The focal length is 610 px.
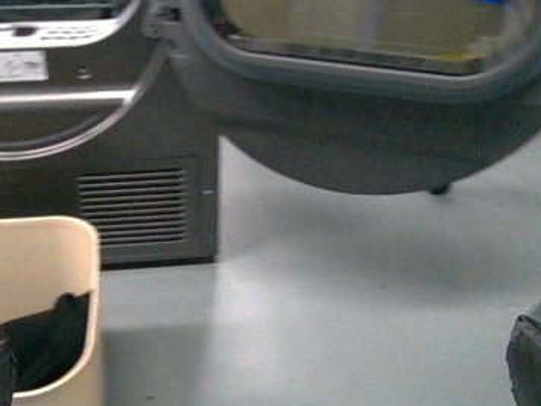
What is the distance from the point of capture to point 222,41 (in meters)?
0.734

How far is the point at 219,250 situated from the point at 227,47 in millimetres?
387

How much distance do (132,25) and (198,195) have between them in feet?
0.915

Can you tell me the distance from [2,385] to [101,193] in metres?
0.841

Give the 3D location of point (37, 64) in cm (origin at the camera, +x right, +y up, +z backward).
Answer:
(-32.0, 19.1, -79.9)

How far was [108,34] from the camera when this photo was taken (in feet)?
2.631

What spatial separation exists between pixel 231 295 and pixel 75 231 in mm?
329

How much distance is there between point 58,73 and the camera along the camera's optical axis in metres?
0.810

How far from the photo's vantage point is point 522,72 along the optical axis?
68.9cm

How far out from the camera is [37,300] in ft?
2.356

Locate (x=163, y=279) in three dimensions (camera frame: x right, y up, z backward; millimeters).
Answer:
(-172, -122, -959)

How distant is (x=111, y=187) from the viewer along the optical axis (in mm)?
899

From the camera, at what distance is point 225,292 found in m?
0.940

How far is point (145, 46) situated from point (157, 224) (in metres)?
0.284

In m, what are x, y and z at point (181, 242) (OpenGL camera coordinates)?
(-0.146, -0.064, -0.980)

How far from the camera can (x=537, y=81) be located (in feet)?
2.332

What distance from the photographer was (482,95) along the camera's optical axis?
713mm

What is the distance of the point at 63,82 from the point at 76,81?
1.9cm
